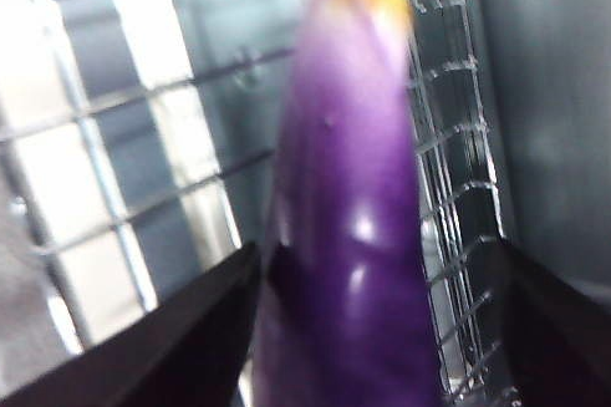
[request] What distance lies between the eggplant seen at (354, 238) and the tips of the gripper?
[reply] 1.4 cm
